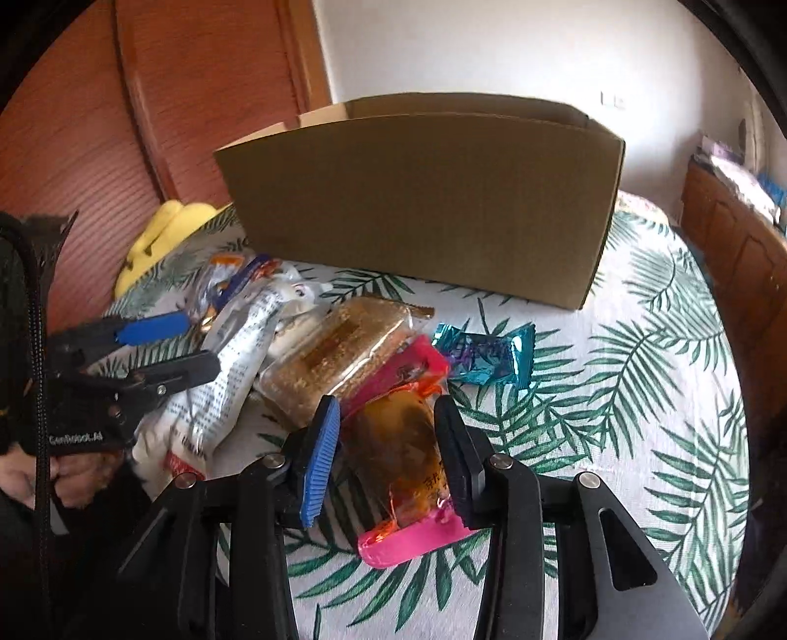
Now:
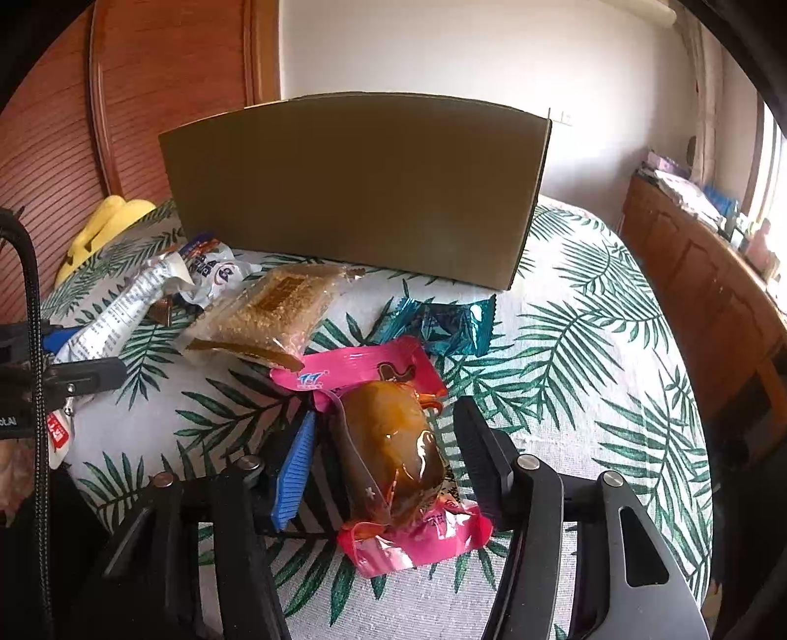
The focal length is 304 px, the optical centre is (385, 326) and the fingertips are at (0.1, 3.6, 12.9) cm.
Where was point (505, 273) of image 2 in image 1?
[578, 292]
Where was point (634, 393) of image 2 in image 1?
[690, 420]
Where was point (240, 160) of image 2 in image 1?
[305, 181]
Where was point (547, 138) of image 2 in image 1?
[621, 157]
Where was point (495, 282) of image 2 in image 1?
[567, 302]
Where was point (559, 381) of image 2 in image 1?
[622, 409]
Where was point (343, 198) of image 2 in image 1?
[415, 219]
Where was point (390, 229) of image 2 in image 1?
[463, 250]
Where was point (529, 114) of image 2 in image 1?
[598, 128]
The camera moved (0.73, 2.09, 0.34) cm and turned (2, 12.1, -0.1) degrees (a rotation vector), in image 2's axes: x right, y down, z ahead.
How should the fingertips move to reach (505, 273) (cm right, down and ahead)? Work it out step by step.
Same point in image 1: (578, 292)
Lens distortion: large, but it has little effect on this depth
With the camera's turn undone = (578, 292) rotated by (-2, -12.1, 0.1) degrees = (497, 306)
Disparity in y = 306 - 273 = 33 px
Pixels from centre = 306 - 326 = -20 px
Depth = (focal length * move down - pixels from centre * move ahead) / disparity = (304 * 2.09 - (-20) * 0.34) / 33 = (635.36 - (-6.8)) / 33 = 642.16 / 33 = 19.5 cm
Right of the camera ≈ 8.3 cm
Down from the camera ≈ -3.6 cm
Offset = (right, down, depth) - fingertips = (8.3, -3.6, 19.5) - (0.1, 3.6, 12.9) = (8.2, -7.2, 6.6) cm
Would closing now pinch that exact spot? no
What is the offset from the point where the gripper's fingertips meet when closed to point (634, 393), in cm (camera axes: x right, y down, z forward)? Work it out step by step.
Same point in image 1: (690, 420)
Lens distortion: too large to triangulate
Depth by eye ≈ 13.6 cm
Right of the camera ≈ 15.3 cm
Down from the camera ≈ 4.1 cm
Offset = (right, down, depth) - fingertips = (15.3, 4.1, 13.6) - (0.1, 3.6, 12.9) = (15.2, 0.5, 0.7) cm
Would closing now pinch that exact spot? no
